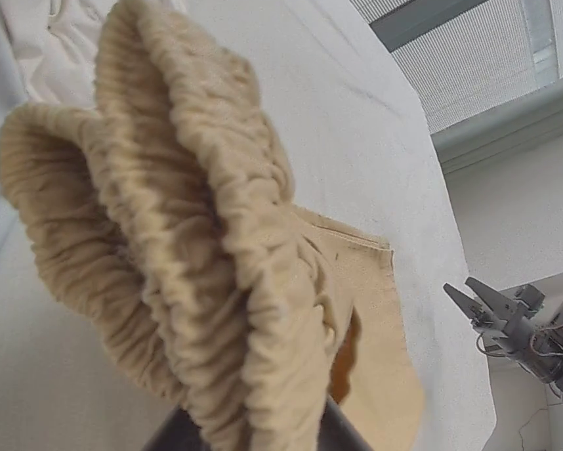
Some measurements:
The spot at pixel column 413, row 343 — depth in meters? Roughly is fine. Number only. 0.48
Need depth of the spot at pixel column 418, row 167 from the camera. Give it in meters. Roughly is fine. Number only. 0.88
Camera-to-spot at pixel column 466, row 227 range in meters? Roughly is fine. Number only. 1.89
Relative to the spot at pixel column 430, row 448, how far back does the spot at pixel column 527, row 182 sit in meters? Roughly is fine. Number only. 1.27
distance camera the spot at pixel column 410, row 58
Give it in meters. Roughly is fine. Number only. 1.36
What depth does the camera see the spot at pixel column 19, row 5 at in meters? Roughly is fine. Number only. 0.11
Measure how far the spot at pixel column 430, row 448 and the spot at pixel column 466, row 227 are from each other. Give it in meters. Roughly is fine. Number only. 1.71
